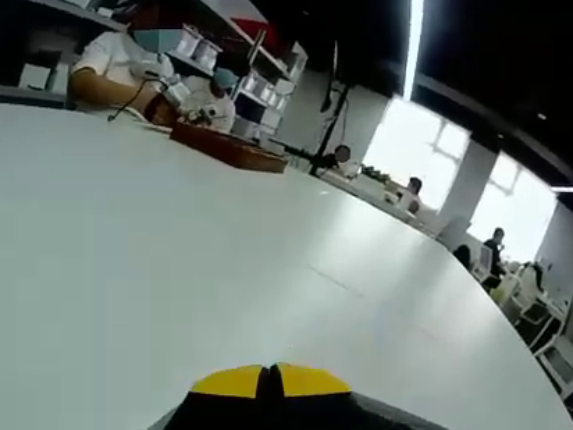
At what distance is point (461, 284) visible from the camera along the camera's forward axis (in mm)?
557

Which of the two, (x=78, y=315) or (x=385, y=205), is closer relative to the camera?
(x=78, y=315)

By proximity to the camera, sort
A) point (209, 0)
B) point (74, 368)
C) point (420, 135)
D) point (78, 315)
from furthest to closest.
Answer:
point (420, 135) > point (209, 0) > point (78, 315) > point (74, 368)

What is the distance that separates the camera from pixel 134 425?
70 millimetres

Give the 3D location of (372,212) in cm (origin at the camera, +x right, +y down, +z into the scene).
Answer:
(31.1, -1.3, 104.3)

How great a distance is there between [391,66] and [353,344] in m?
5.031

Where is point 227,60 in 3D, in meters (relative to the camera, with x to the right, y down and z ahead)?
(-0.354, -0.977, 1.651)

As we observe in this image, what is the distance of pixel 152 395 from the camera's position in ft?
0.282

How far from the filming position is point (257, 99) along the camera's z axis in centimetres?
359.5

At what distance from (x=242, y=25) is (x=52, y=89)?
2868mm

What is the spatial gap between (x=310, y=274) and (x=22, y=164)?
1.026 ft

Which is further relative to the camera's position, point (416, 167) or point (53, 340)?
point (416, 167)

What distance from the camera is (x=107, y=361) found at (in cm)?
9.0

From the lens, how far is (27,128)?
32.0 centimetres

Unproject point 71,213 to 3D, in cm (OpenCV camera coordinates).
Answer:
(-15.9, -0.4, 17.8)

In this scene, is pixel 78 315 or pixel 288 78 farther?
pixel 288 78

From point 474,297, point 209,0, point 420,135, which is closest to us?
point 474,297

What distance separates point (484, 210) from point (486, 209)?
0.042 meters

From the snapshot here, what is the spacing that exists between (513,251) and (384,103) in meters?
3.892

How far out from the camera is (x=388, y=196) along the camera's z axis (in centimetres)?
293.6

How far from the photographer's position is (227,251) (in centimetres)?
23.9

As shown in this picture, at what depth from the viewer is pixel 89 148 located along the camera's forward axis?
358 millimetres

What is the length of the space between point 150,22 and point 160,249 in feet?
3.805
